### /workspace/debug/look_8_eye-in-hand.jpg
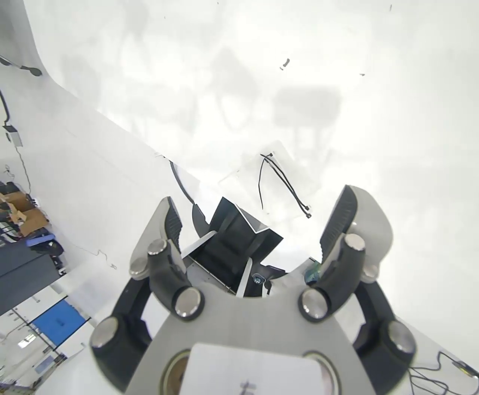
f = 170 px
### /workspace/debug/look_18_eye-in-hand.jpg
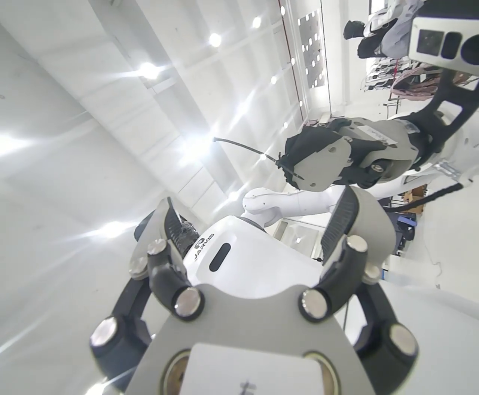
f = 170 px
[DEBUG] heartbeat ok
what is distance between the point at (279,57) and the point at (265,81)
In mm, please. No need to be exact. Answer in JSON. {"answer_mm": 1093}
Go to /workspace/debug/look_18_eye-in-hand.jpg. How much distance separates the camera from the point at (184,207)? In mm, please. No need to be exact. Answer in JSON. {"answer_mm": 5334}
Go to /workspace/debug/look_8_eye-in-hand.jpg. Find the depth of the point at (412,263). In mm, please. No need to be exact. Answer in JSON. {"answer_mm": 214}
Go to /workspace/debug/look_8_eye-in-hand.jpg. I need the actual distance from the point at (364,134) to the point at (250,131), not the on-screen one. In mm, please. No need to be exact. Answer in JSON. {"answer_mm": 133}
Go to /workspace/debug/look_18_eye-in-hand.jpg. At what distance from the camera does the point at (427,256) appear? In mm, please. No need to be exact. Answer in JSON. {"answer_mm": 2841}
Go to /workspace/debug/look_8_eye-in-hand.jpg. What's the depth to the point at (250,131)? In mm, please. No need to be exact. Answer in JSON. {"answer_mm": 227}
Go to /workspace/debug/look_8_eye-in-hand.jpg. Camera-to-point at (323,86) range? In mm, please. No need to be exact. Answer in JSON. {"answer_mm": 175}
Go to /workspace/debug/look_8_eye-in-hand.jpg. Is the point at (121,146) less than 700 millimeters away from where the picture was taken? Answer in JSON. {"answer": false}
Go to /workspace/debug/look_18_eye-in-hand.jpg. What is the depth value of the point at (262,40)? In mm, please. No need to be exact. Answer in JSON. {"answer_mm": 5591}
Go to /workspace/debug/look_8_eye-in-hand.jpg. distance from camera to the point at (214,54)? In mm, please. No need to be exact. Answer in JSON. {"answer_mm": 205}
